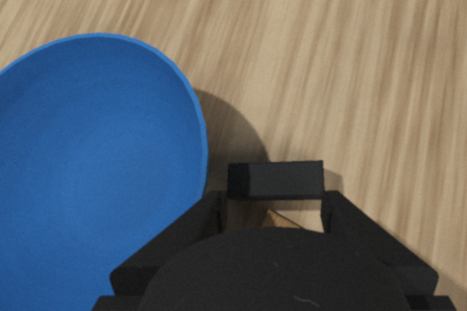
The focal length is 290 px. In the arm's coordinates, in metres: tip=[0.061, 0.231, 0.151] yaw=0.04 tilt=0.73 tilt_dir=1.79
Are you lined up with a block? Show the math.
Block: pixel (275, 181)
Going straight down, the gripper lands at: (285, 207)
Error right in the picture ≈ -0.003 m
Error up in the picture ≈ 0.015 m
Picture right, in the arm's axes = (cos(yaw), sin(yaw)) = (cos(0.04), sin(0.04)) = (0.999, 0.040)
Picture up, in the arm's axes = (-sin(yaw), cos(yaw)) = (-0.040, 0.999)
Move = error right × picture right + error up × picture up = -0.003 × (0.999, 0.040) + 0.015 × (-0.040, 0.999) = (-0.004, 0.015) m
Goal = tip + move = (0.061, 0.231) + (-0.004, 0.015) = (0.057, 0.246) m
Length of the move = √((-0.004)² + 0.015²) = 0.016 m
Lined up (within 0.02 m)? 0.016 < 0.02, so yes
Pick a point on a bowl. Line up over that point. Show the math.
Bowl: pixel (67, 183)
Going straight down, the gripper lands at: (285, 207)
Error right in the picture ≈ -0.168 m
Error up in the picture ≈ 0.019 m
Picture right, in the arm's axes = (cos(yaw), sin(yaw)) = (cos(0.04), sin(0.04)) = (0.999, 0.040)
Picture up, in the arm's axes = (-sin(yaw), cos(yaw)) = (-0.040, 0.999)
Move = error right × picture right + error up × picture up = -0.168 × (0.999, 0.040) + 0.019 × (-0.040, 0.999) = (-0.169, 0.012) m
Goal = tip + move = (0.061, 0.231) + (-0.169, 0.012) = (-0.108, 0.243) m
Length of the move = √((-0.169)² + 0.012²) = 0.169 m
Lined up before the move (within 0.02 m)? 0.169 ≥ 0.02, so no
